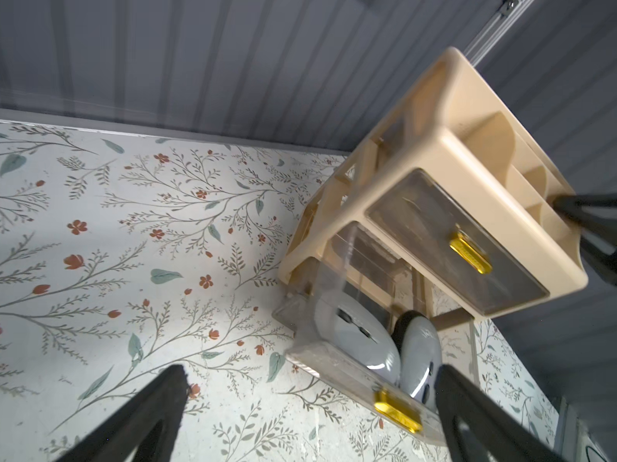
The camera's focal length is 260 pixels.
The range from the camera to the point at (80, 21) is 11.6 inches.
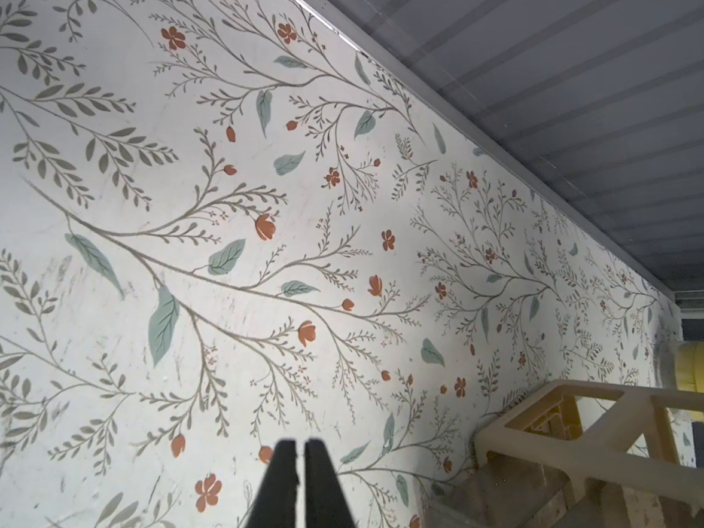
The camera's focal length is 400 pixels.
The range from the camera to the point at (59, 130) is 7.4 inches.
